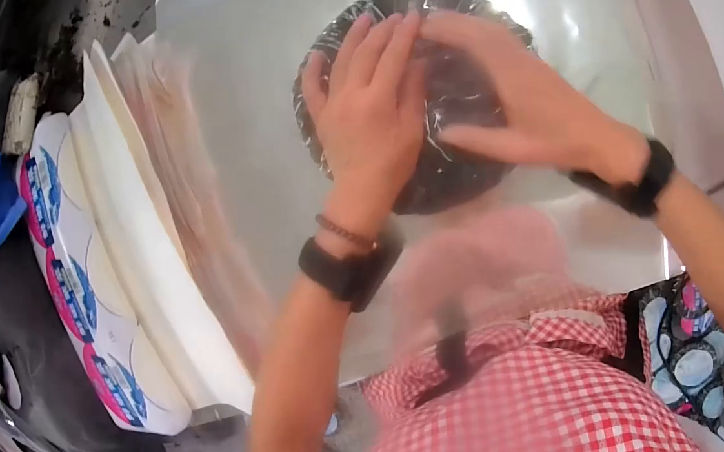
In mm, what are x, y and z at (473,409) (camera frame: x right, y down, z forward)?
(61, 106, 204)

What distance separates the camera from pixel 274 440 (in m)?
0.264

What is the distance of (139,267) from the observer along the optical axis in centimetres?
43.7

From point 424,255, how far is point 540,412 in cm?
32.9

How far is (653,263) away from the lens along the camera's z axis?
0.363 meters

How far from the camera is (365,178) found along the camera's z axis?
0.936 ft

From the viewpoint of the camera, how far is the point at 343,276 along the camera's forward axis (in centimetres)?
28.8

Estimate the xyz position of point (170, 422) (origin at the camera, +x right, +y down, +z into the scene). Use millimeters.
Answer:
(-280, 245, 452)

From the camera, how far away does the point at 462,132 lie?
259mm

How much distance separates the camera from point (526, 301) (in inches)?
14.57

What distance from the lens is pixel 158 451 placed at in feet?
1.975

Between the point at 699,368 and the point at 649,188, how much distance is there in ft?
4.153

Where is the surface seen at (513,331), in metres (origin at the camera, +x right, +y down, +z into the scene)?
(0.133, 0.093, 0.325)

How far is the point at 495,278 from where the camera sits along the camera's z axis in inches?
16.44
